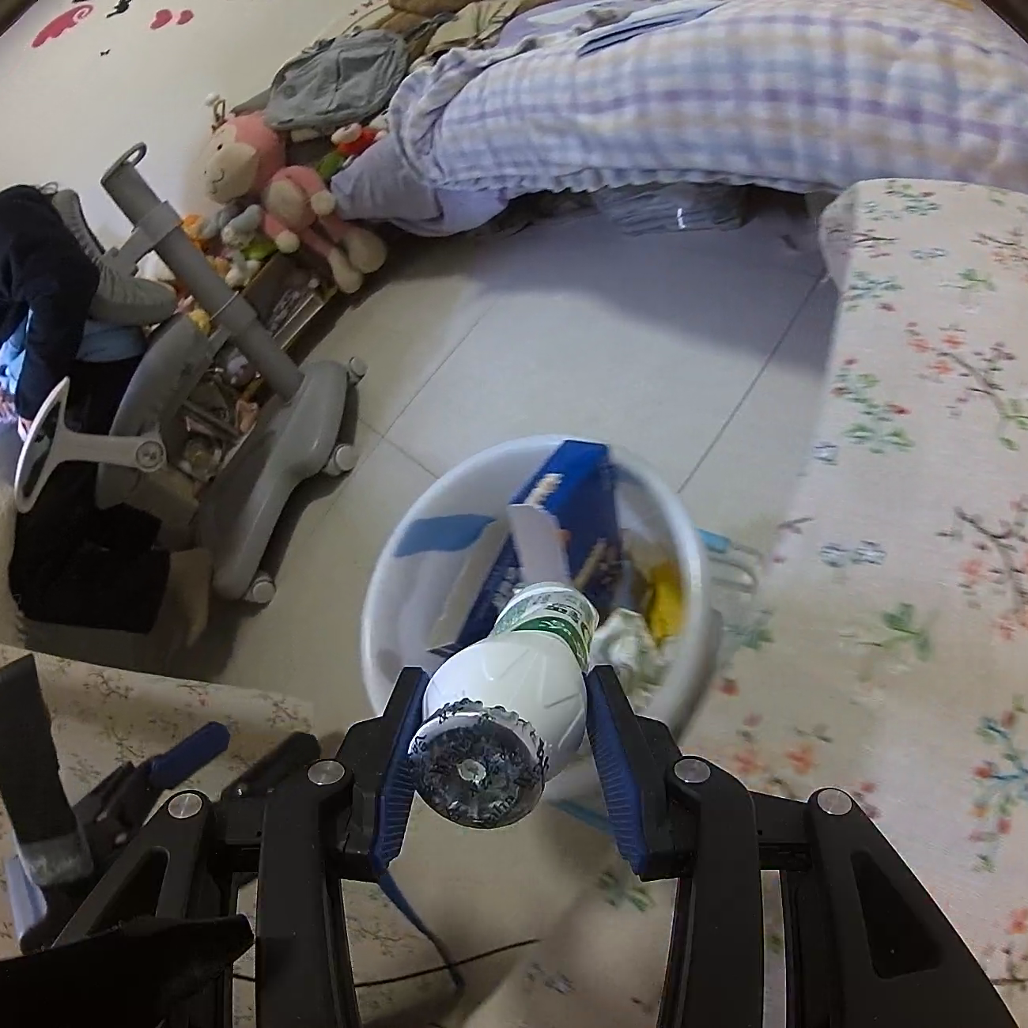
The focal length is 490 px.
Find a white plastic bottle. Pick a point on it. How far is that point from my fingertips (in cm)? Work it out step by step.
Where the fingertips would meet: pixel (514, 692), depth: about 12.9 cm
White plastic bottle: pixel (504, 708), depth: about 9.5 cm
Ahead = object depth - fingertip depth = 9.5 - 12.9 = -3.4 cm
Right of the fingertips: about -0.2 cm
Down from the fingertips: about -0.6 cm
Straight-line distance = sqrt(ahead^2 + right^2 + down^2) = sqrt((-3.4)^2 + (-0.2)^2 + (-0.6)^2) = 3.5 cm
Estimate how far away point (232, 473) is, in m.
1.06
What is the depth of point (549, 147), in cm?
48.0
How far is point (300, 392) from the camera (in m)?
0.96
